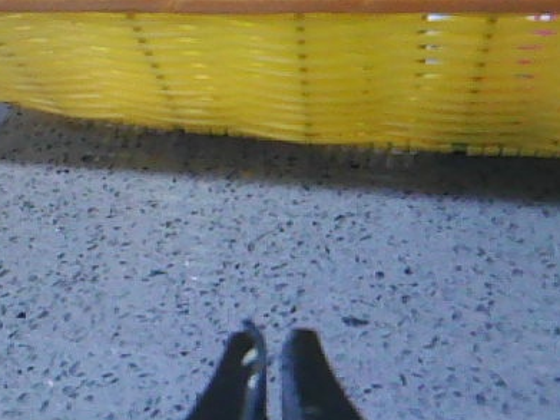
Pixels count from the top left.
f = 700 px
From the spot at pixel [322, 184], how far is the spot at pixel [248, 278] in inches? Roughly 1.8 in
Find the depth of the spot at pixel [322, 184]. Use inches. Roughly 8.6 in
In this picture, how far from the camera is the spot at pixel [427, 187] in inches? Roughly 8.5 in
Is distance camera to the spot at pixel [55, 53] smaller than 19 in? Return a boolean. True
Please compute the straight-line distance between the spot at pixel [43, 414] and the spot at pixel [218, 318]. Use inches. Roughly 1.8 in
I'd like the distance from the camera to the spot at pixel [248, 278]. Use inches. Roughly 7.4 in
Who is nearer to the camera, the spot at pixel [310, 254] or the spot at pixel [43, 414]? The spot at pixel [43, 414]
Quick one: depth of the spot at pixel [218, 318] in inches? Roughly 7.0 in
